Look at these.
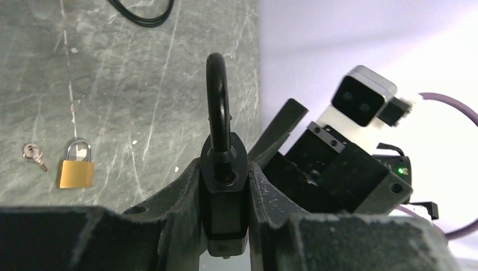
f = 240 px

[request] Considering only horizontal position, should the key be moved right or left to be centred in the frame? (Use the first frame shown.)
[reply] right
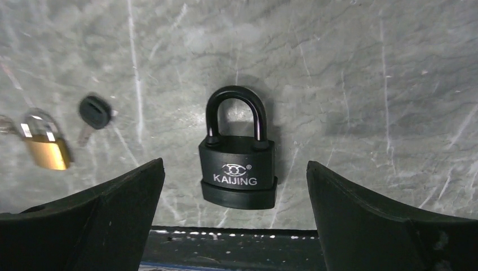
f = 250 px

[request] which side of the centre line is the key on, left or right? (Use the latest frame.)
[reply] left
